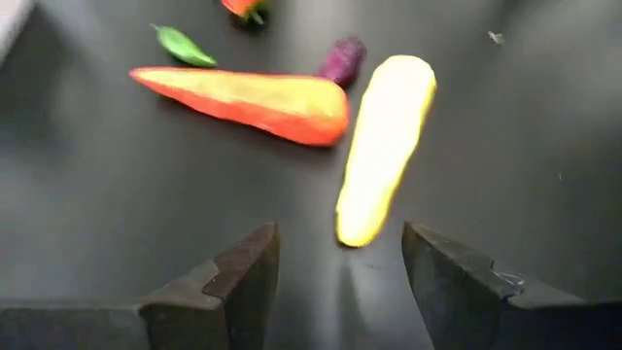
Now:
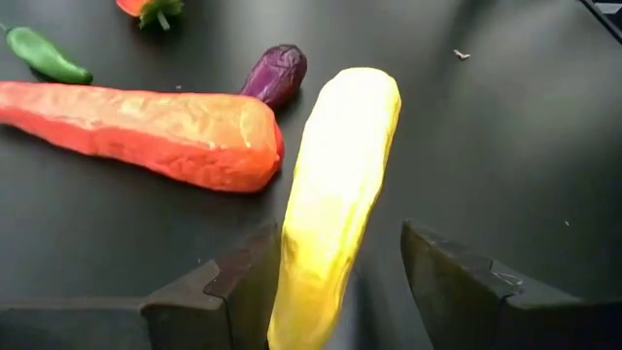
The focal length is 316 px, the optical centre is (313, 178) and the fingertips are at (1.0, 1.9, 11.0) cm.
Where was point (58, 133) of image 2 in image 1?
[202, 104]
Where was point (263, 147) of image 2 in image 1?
[336, 115]
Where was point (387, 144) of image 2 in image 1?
[423, 117]
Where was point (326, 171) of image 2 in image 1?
[377, 132]
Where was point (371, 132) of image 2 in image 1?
[410, 108]
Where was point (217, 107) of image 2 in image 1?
[305, 87]
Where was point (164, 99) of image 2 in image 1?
[269, 82]
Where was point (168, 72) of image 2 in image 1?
[260, 56]
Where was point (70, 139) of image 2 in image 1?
[208, 108]
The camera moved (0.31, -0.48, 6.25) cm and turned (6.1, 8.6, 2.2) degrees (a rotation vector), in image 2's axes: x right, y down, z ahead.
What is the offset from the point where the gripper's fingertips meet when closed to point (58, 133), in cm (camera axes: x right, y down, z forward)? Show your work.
Same point in image 1: (202, 104)
Lens distortion: small
Corrected for the turn = (202, 104) rotated by (-6.1, -8.6, -2.2) degrees = (146, 140)
Shift in x = 146 - 58 = 88 px
Pixels from centre = 146 - 313 = -167 px
Depth = (focal length · move right - pixels from centre · move ahead) / shift = (316 · 0.31 - (-167) · 6.25) / 88 = (97.96 - (-1043.75)) / 88 = 1141.71 / 88 = 13.0 cm
Right of the camera = (x - centre x) · depth / focal length = (58 - 313) · 13.0 / 316 = -10.5 cm
Down from the camera = (y - centre y) · depth / focal length = (133 - 178) · 13.0 / 316 = -1.9 cm
From the fingertips = (right, down, depth) - fingertips = (-10.5, -1.9, 13.0) - (1.0, 1.9, 11.0) = (-11.5, -3.8, 2.0) cm
Between the fingers? no
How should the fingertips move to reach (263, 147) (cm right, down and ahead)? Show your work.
Same point in image 1: (336, 115)
Lens distortion: small
Corrected for the turn = (336, 115) rotated by (-6.1, -8.6, -2.2) degrees = (287, 149)
Shift in x = 287 - 263 = 24 px
Pixels from centre = 287 - 313 = -26 px
Depth = (focal length · move right - pixels from centre · move ahead) / shift = (316 · 0.31 - (-26) · 6.25) / 24 = (97.96 - (-162.5)) / 24 = 260.46 / 24 = 10.9 cm
Right of the camera = (x - centre x) · depth / focal length = (263 - 313) · 10.9 / 316 = -1.7 cm
Down from the camera = (y - centre y) · depth / focal length = (147 - 178) · 10.9 / 316 = -1.1 cm
From the fingertips = (right, down, depth) - fingertips = (-1.7, -1.1, 10.9) - (1.0, 1.9, 11.0) = (-2.7, -3.0, -0.1) cm
Between the fingers? no
